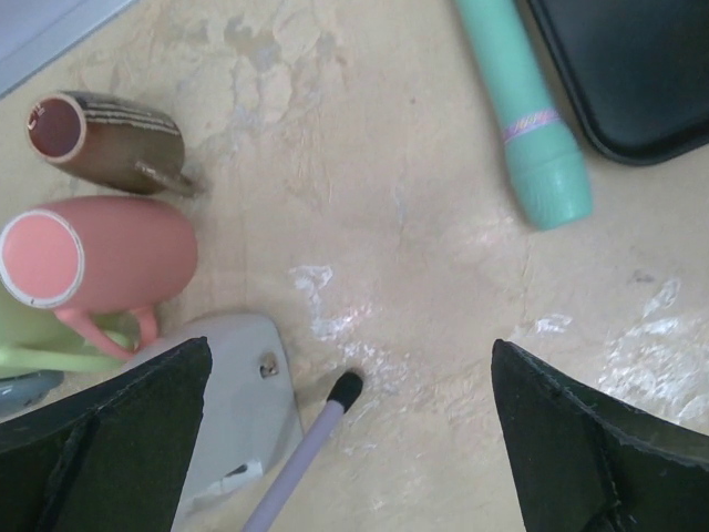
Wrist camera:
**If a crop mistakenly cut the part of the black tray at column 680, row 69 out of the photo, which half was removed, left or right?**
right

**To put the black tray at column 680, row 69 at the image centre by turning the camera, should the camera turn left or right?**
right

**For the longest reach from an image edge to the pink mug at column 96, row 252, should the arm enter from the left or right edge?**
right

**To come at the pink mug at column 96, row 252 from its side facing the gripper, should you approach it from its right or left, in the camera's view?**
right

